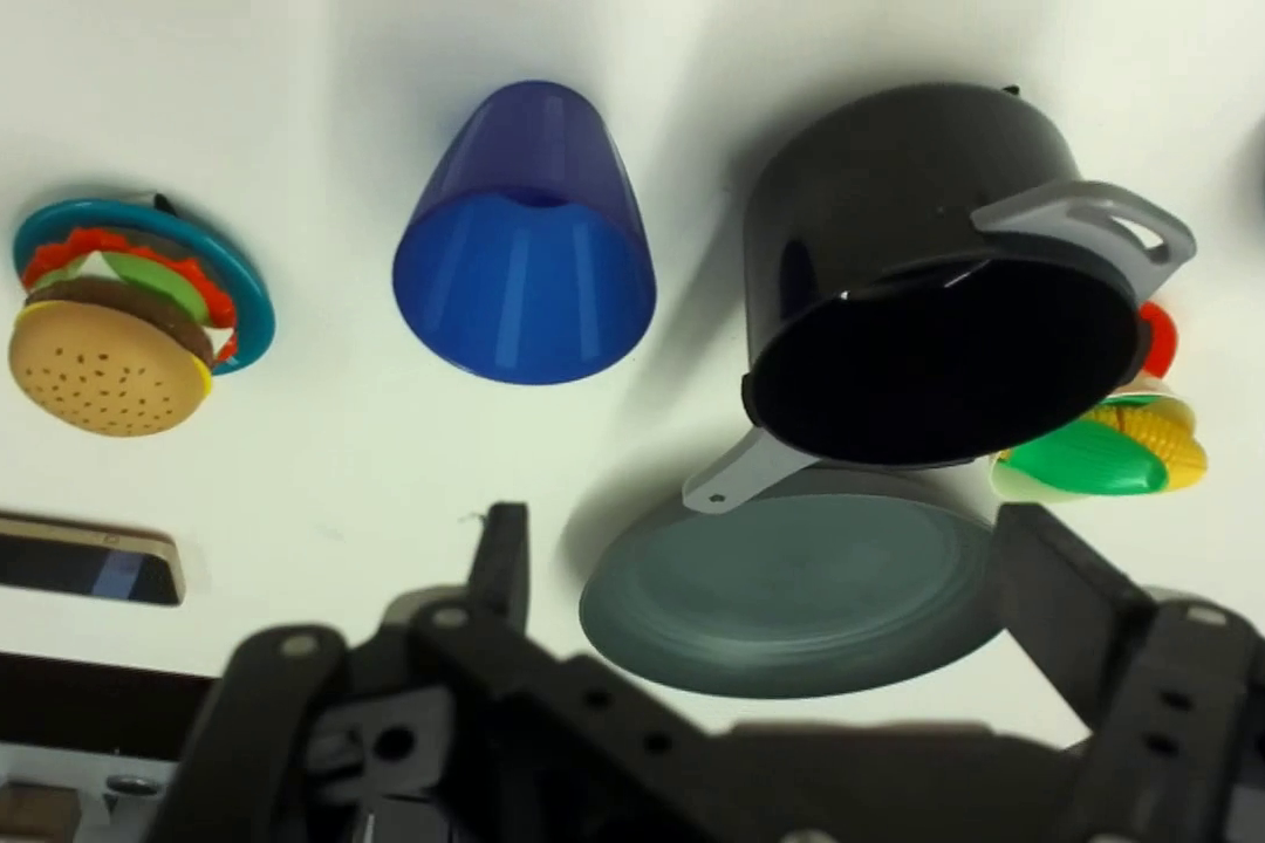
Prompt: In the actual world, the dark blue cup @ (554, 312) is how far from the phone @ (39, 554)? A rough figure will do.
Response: Around 40 centimetres

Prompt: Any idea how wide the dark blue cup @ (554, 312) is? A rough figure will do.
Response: Around 7 centimetres

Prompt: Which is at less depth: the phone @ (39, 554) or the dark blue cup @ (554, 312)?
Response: The dark blue cup

